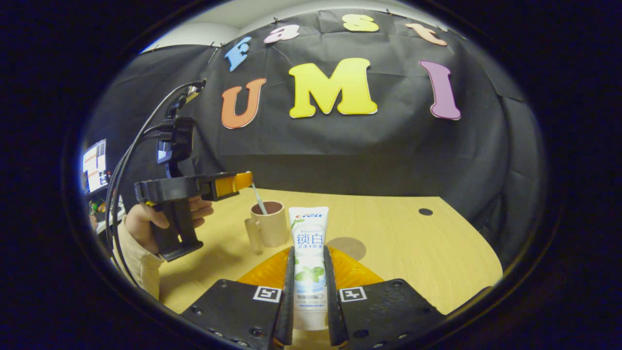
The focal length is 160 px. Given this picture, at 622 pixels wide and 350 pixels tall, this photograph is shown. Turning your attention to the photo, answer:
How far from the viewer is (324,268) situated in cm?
10.7

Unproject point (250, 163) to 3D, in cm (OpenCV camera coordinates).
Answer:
(-29.0, -8.7, 69.3)

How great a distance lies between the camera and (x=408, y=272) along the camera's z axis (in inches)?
7.87

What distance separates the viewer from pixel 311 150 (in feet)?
1.959

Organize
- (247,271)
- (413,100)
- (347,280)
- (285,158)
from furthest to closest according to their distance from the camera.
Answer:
(285,158), (413,100), (247,271), (347,280)

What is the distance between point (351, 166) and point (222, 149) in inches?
27.03

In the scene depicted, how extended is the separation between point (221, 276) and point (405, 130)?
0.699 m

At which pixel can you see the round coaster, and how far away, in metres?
(346,247), 0.307 metres

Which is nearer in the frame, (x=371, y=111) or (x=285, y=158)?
(x=371, y=111)

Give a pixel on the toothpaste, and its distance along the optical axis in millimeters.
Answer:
(309, 253), 122 millimeters

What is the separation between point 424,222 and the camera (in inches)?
13.81

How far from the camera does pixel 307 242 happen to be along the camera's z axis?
13.4 cm

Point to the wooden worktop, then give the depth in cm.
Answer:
(398, 243), 29.3 cm

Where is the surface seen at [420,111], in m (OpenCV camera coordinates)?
(0.390, -0.280, 0.409)

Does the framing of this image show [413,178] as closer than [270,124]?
Yes

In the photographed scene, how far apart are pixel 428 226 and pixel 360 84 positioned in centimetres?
60.2

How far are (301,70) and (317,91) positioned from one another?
0.167 metres

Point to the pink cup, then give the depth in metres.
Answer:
[268, 223], 0.289 metres

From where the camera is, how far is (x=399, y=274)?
0.665ft

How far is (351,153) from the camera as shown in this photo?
552mm

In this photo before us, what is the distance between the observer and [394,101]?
0.446 meters
